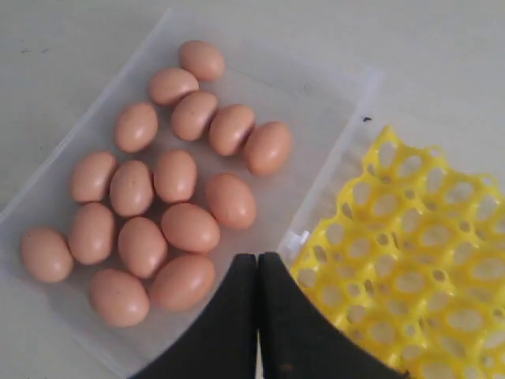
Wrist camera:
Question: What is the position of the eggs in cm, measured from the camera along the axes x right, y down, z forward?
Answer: (-1.8, 2.5, 34.8)

